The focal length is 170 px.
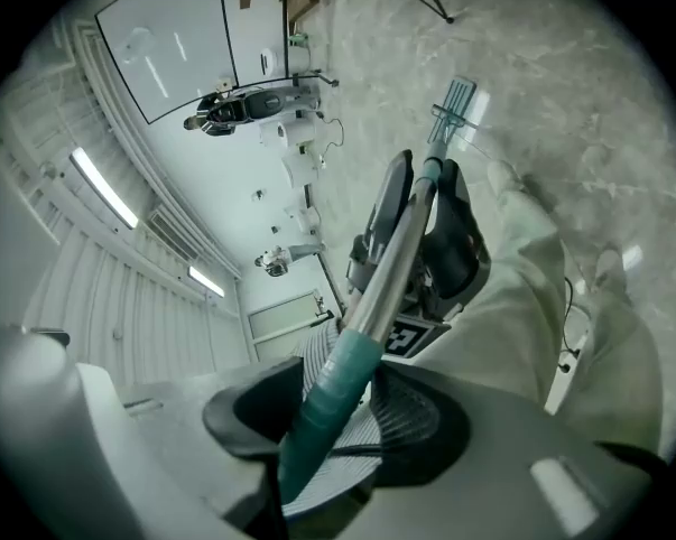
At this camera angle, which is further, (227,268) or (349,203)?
(227,268)

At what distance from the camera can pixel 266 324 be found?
3896 mm

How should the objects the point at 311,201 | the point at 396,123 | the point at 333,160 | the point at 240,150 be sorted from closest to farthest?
1. the point at 396,123
2. the point at 333,160
3. the point at 240,150
4. the point at 311,201

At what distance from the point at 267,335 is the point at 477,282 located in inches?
171.64

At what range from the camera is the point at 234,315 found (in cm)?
355.7

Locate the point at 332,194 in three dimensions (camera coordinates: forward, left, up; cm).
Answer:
(222.2, 7.6, 104.4)

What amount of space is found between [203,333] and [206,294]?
2.616ft

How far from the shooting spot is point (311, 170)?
8.076 ft

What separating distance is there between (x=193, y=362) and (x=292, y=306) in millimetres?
2456

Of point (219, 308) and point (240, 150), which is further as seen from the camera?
point (219, 308)

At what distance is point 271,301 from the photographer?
4050mm

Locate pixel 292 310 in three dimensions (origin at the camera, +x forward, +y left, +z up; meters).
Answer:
(4.005, 1.133, -1.006)

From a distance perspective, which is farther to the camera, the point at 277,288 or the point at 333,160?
the point at 277,288

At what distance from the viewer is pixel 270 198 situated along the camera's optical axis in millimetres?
3227

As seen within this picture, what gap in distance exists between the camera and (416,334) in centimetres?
13.6

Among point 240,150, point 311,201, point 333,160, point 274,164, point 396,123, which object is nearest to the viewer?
point 396,123

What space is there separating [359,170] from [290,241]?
3.373 m

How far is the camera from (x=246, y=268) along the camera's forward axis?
430.4 centimetres

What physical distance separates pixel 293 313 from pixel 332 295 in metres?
1.065

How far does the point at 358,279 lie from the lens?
16.9 cm

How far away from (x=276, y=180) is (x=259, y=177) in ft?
1.074

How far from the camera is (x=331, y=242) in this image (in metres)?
3.229

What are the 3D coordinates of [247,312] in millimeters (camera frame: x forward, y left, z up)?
(3969, 2343, -1075)
